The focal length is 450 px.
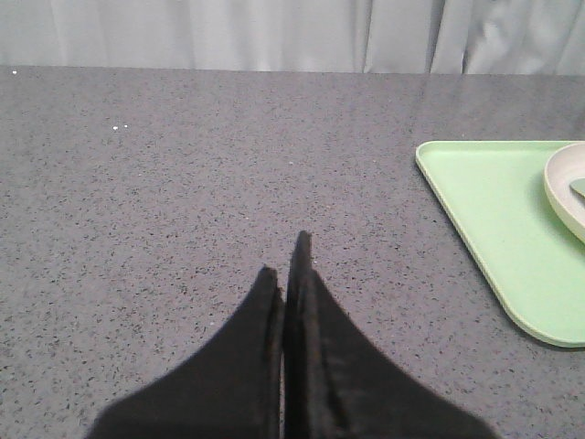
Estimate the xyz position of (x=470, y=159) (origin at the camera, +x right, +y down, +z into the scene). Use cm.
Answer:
(20.1, -4.5, 51.3)

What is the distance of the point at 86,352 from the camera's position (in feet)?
0.96

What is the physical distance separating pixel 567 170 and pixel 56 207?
51.5 cm

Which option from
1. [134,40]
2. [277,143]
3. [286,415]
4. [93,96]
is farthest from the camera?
[134,40]

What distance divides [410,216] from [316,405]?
0.37 m

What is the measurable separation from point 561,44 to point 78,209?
28.67 inches

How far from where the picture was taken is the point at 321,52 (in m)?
0.69

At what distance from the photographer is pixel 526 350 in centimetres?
31.3

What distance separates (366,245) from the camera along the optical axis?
0.39 meters

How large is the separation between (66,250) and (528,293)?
36.9 centimetres

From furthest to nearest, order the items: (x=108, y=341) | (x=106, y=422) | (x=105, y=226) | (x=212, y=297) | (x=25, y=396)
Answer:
(x=105, y=226), (x=212, y=297), (x=108, y=341), (x=25, y=396), (x=106, y=422)

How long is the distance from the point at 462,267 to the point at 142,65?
0.53 metres

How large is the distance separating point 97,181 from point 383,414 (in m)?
0.43

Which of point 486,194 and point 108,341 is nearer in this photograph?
point 108,341

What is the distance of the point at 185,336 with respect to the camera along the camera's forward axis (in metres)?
0.30

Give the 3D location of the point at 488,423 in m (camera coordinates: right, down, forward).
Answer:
(0.117, 0.134, 0.270)

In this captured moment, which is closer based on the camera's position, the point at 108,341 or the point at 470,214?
the point at 108,341

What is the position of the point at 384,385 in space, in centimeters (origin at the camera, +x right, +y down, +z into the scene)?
(1.4, 2.8, 6.9)

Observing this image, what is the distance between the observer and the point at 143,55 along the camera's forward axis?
26.03 inches

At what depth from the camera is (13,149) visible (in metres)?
0.47

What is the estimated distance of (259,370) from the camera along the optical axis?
0.07 meters

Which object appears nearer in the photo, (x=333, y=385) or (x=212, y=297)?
(x=333, y=385)

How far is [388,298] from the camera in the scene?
34.1 centimetres
